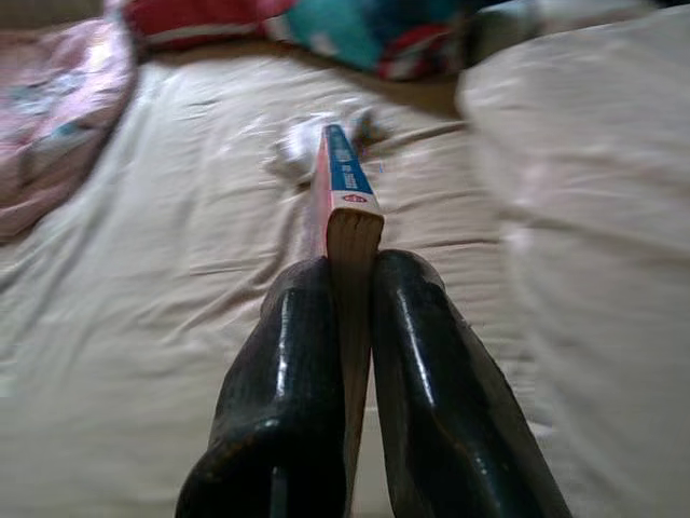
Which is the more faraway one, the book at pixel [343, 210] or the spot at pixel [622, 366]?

spot at pixel [622, 366]

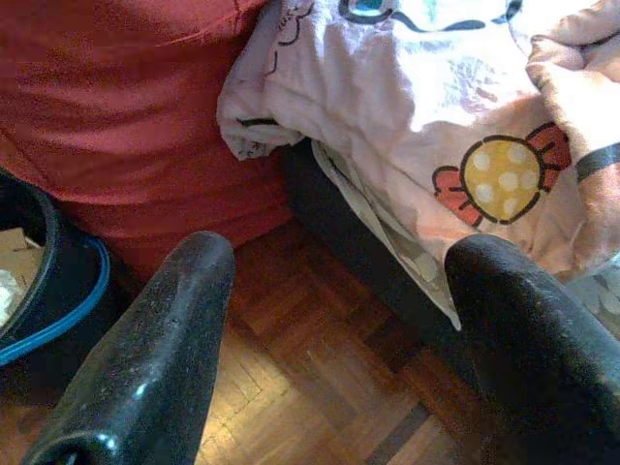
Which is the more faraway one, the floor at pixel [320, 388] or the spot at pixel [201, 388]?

floor at pixel [320, 388]

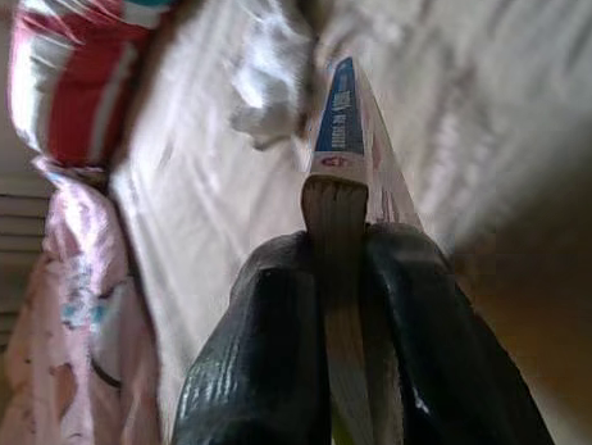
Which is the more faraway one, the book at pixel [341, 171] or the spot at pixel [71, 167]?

spot at pixel [71, 167]

